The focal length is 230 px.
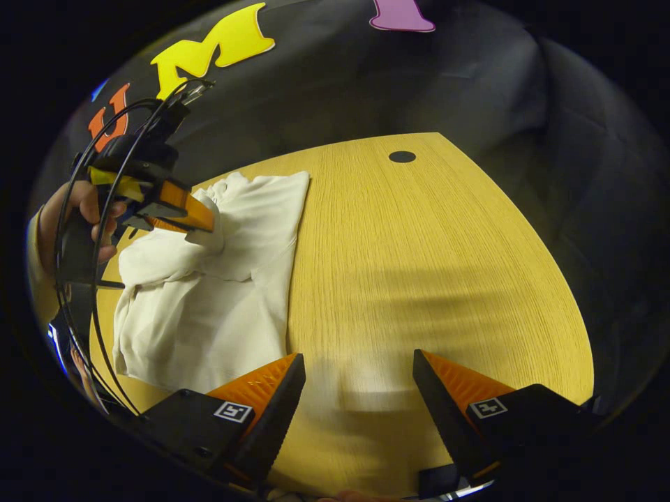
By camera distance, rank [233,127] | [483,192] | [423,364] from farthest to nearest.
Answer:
[233,127]
[483,192]
[423,364]

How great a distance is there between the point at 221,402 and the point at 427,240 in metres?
0.267

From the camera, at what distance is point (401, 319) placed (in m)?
0.203

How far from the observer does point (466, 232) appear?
0.815 feet

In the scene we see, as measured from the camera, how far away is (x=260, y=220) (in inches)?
13.59

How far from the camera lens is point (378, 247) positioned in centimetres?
26.8

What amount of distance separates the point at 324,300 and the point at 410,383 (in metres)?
0.133

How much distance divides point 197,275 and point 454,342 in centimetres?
36.0

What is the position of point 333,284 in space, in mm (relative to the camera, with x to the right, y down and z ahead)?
(-2, 43, 250)

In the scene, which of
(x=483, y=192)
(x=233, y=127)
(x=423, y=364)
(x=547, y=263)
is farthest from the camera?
(x=233, y=127)

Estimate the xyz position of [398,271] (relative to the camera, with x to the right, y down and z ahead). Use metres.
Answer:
(0.070, 0.026, 0.240)

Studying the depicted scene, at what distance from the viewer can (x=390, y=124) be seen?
0.475 meters

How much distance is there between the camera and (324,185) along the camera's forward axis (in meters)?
0.389

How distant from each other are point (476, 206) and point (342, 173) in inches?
9.94

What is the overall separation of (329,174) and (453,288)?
32.8 cm

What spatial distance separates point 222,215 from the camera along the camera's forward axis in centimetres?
39.8

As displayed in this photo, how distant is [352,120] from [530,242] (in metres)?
0.496

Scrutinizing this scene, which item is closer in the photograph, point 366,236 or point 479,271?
point 479,271

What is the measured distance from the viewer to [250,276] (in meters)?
0.276

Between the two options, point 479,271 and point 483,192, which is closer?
point 479,271

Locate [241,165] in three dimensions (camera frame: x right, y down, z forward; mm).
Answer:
(-279, -281, 569)

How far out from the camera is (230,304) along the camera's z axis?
0.259m
